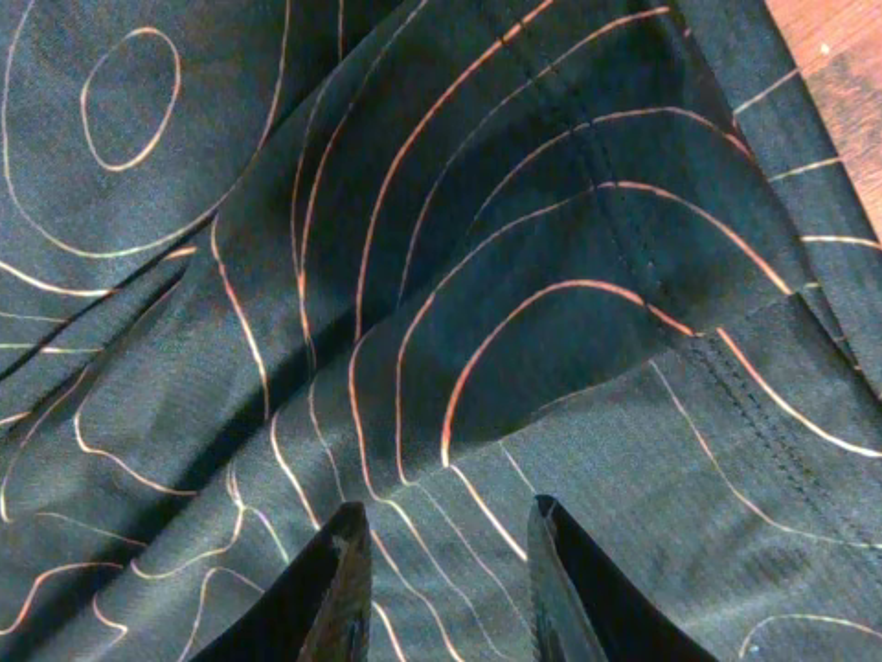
how much do we shift the wrist sideways to center the fingers on the black cloth @ (427, 258) Answer: left: 0.003 m
If the gripper moves 0.07 m in the direction it points, is it still short of the black cloth @ (427, 258), or not? Answer: no
Relative to the claw's center line in the wrist camera, how far up or down is the black cloth @ (427, 258)? Answer: up: 0.038 m
